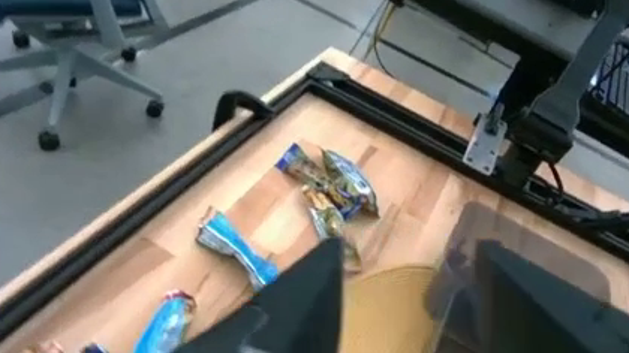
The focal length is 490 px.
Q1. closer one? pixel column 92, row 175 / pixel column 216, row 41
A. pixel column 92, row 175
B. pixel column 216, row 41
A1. A. pixel column 92, row 175

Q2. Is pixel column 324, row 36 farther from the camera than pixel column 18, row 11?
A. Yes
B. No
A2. A. Yes

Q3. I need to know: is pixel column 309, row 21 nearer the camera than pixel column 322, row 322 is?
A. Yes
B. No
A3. B. No

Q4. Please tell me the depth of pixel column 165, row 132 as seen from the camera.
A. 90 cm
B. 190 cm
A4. B. 190 cm

